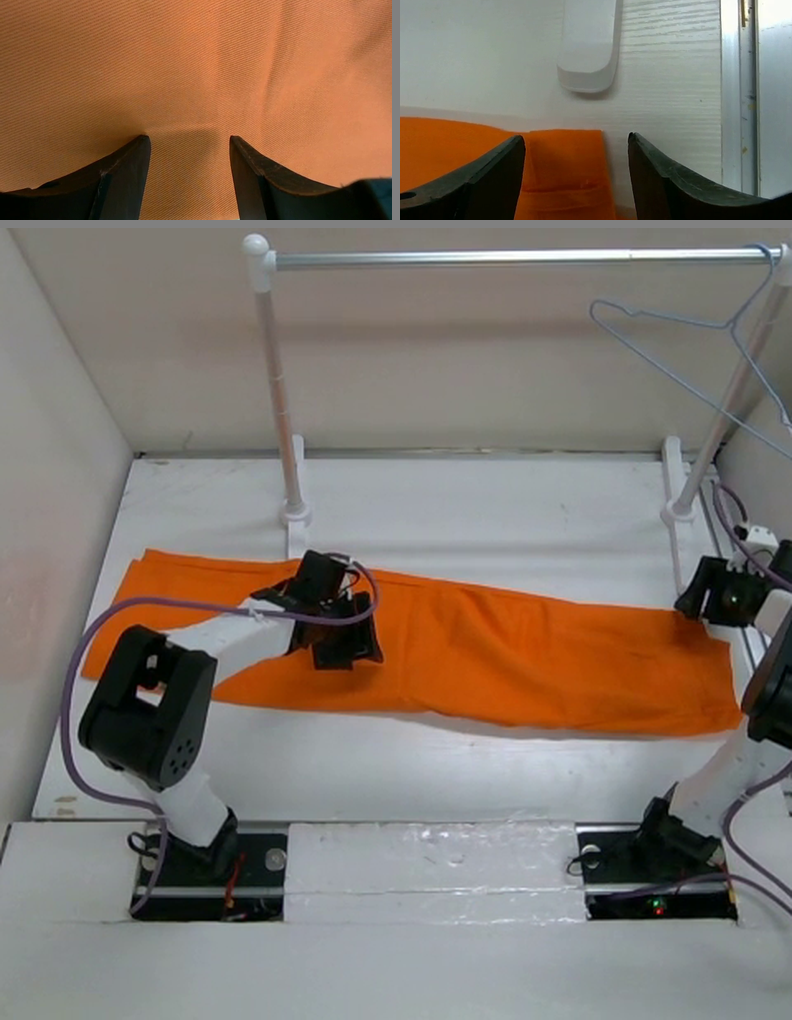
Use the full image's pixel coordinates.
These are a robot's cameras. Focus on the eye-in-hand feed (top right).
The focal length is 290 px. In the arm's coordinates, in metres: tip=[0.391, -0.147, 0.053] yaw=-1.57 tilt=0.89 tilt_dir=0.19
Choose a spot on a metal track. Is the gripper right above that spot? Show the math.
Metal track: at (774, 56)
Spot straight below the gripper: (585, 136)
Offset right in the picture: about 0.102 m
Offset up in the picture: about 0.043 m
Picture right, in the arm's axes = (cos(yaw), sin(yaw)) = (cos(-1.57), sin(-1.57)) = (0.001, -1.000)
Picture up, in the arm's axes = (-sin(yaw), cos(yaw)) = (1.000, 0.001)
Move = offset right * picture right + offset up * picture up = 0.102 * (0.001, -1.000) + 0.043 * (1.000, 0.001) = (0.043, -0.102) m
Target = tip + move = (0.391, -0.147) + (0.043, -0.102) = (0.434, -0.249) m
Distance to move = sqrt(0.043^2 + (-0.102)^2) = 0.111 m
Lined up (within 0.02 m)? 0.111 >= 0.02, so no
